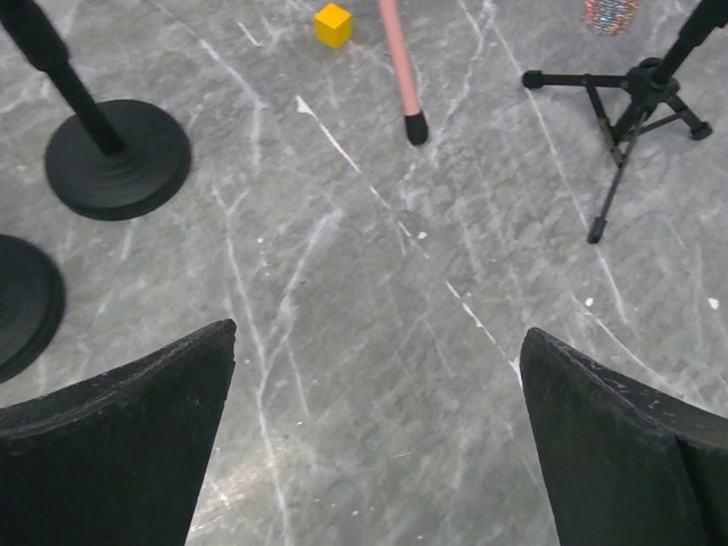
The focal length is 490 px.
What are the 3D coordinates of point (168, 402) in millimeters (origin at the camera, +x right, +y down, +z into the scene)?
(-42, 28, 109)

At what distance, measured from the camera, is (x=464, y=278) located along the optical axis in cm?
38.3

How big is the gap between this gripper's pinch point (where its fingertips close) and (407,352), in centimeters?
21.6

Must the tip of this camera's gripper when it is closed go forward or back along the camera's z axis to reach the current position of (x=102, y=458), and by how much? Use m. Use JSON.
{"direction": "back", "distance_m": 0.064}

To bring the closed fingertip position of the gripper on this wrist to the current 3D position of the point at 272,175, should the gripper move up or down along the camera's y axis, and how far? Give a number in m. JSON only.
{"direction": "up", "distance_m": 0.099}

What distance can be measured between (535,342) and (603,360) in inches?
10.59

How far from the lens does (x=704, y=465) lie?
58 mm

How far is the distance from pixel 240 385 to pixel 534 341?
25.9cm

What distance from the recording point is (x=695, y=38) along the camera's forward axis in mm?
320

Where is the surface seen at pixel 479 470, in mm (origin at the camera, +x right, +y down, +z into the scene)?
(79, 135, 328)

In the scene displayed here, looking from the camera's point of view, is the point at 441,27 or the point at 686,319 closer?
the point at 686,319

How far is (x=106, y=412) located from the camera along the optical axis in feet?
0.285

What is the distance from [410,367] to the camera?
13.97 inches

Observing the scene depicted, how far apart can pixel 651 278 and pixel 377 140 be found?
0.258 metres

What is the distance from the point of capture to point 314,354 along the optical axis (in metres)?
0.357

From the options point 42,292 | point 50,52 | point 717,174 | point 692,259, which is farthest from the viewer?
point 717,174

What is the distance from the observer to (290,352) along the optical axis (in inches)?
14.08

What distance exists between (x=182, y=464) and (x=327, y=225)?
0.294m

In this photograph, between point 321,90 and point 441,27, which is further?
point 441,27

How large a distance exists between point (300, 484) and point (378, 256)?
17.3cm

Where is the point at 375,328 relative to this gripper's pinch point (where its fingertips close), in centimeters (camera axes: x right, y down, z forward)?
(0.5, 2.3, 21.7)

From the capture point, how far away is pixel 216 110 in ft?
1.444

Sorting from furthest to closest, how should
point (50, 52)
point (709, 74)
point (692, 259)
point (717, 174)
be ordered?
point (709, 74) → point (717, 174) → point (692, 259) → point (50, 52)

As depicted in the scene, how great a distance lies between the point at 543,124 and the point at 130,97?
14.61 inches

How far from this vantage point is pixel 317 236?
394 mm

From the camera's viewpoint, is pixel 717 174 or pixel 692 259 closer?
pixel 692 259

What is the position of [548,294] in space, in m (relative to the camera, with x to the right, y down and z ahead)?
(0.147, 0.017, 0.379)
